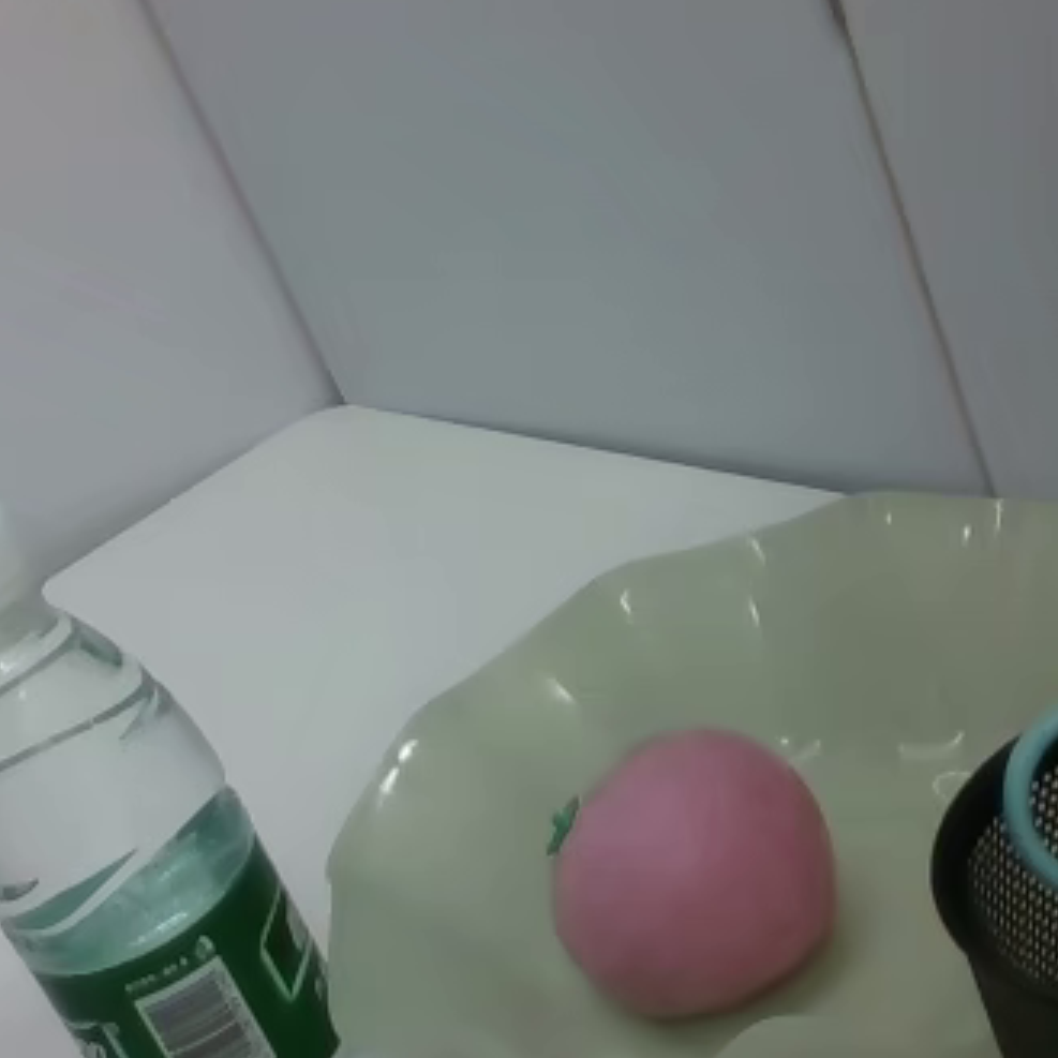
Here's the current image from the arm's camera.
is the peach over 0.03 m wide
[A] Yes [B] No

[A] Yes

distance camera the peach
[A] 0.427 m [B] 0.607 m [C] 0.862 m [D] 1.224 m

[A] 0.427 m

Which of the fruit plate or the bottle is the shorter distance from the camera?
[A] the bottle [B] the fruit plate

[A] the bottle

